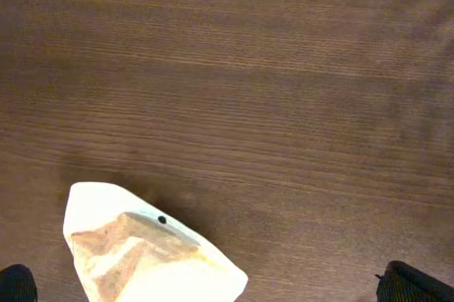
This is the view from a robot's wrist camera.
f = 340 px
The separation between the fingertips and the beige packet located at x=161, y=281 measures 154 millimetres.
